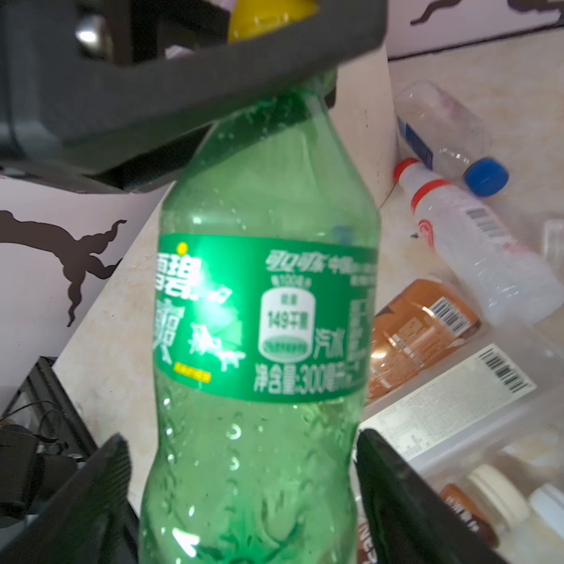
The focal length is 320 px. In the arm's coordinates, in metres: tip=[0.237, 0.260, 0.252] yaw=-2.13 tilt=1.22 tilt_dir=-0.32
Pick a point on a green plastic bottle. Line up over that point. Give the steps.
Green plastic bottle: pixel (271, 218)
Where the gripper would land: (398, 505)
Gap right in the image ≈ 0.037 m, after correcting for the viewing angle (in raw pixels, the point is left of the landing spot)
Gap up in the image ≈ 0.031 m
Image right, in the arm's axes = (cos(yaw), sin(yaw)) = (cos(-2.13), sin(-2.13)) = (-0.531, -0.848)
Image up, in the arm's axes = (-sin(yaw), cos(yaw)) = (0.848, -0.531)
Move = gap right × image right + gap up × image up = 0.037 × (-0.531, -0.848) + 0.031 × (0.848, -0.531) = (0.007, -0.048) m
New position = tip + move = (0.237, 0.260) + (0.007, -0.048) = (0.244, 0.212) m
Distance to move = √(0.007² + (-0.048)²) = 0.049 m
Lined up to begin with (within 0.02 m)? 0.049 ≥ 0.02, so no
